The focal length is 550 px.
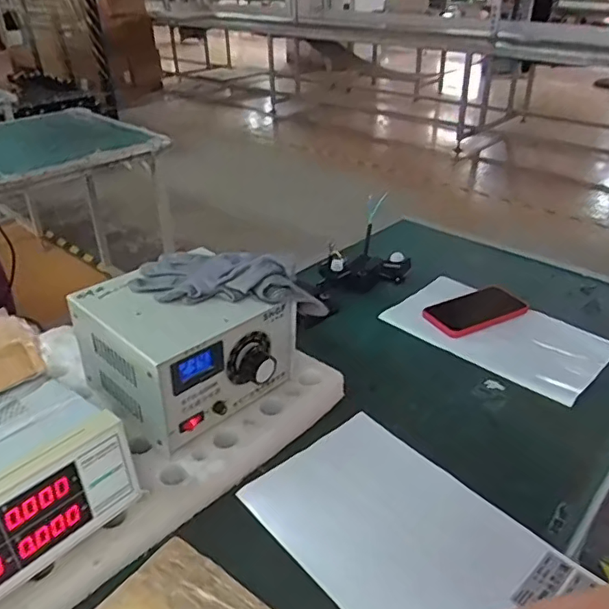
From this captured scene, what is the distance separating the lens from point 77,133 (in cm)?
181.4

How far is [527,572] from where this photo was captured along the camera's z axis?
0.51 meters

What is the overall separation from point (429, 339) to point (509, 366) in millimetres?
122

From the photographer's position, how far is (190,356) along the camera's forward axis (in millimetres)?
554

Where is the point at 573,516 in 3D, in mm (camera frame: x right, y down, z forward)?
(277, 218, 566)

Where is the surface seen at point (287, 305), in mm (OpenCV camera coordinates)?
(-20, 1, 627)

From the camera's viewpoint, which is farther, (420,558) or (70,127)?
(70,127)

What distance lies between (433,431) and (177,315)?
0.34 m

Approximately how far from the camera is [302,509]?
56.8 cm

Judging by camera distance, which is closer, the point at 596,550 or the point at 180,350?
the point at 180,350

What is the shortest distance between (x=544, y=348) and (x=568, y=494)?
0.865 feet

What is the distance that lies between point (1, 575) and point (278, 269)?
1.220ft

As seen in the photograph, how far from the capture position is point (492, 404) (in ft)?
2.34

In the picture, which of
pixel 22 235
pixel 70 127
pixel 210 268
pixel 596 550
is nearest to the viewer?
pixel 210 268

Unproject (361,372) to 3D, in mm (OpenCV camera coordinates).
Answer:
(78, 94, 757)

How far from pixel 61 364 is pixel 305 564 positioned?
406 millimetres

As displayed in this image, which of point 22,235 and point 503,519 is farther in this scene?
point 22,235

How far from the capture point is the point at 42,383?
50.6 cm

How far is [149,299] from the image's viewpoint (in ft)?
1.96

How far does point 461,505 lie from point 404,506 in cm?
6.0

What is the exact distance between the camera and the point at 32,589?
45.8 cm

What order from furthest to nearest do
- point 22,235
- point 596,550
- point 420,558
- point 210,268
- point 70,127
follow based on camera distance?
point 22,235 > point 70,127 > point 596,550 > point 210,268 > point 420,558

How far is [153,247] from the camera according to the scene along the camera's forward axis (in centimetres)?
276.7
